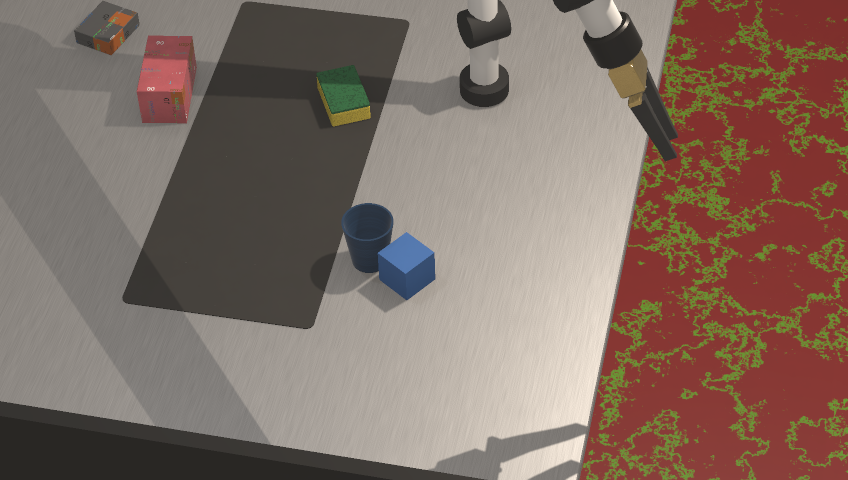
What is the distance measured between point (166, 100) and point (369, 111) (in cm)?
31.5

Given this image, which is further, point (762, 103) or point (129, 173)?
point (762, 103)

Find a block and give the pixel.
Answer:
[406, 266]

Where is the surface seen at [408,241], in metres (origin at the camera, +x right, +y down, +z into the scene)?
(-0.022, 0.002, 2.904)

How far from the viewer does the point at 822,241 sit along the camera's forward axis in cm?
382.1

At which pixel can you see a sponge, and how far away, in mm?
(343, 95), 3150 mm

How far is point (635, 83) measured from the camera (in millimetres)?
2498

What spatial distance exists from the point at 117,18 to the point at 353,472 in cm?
133.1

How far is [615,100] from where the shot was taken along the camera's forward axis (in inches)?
125.06

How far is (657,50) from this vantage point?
3254 millimetres

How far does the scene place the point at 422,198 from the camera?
9.979ft

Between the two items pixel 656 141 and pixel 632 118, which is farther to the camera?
pixel 632 118

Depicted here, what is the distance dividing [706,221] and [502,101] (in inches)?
32.49

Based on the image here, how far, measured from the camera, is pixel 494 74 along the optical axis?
10.330 ft

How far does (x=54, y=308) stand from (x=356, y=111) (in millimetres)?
569

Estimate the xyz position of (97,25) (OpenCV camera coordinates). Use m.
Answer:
(-0.531, -0.349, 3.287)

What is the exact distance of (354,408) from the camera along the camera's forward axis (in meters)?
2.77

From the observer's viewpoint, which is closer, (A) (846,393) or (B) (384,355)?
(B) (384,355)

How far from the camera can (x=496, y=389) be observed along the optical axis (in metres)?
2.79
